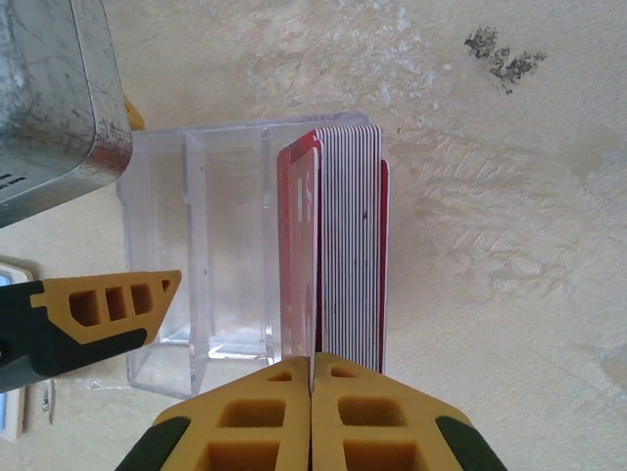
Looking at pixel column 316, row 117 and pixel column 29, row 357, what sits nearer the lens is pixel column 29, row 357.
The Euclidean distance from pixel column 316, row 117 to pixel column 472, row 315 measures 4.5 in.
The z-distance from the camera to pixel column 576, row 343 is 6.5 in.
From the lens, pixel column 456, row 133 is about 6.6 in away.
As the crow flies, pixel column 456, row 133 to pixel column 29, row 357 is 6.6 in.
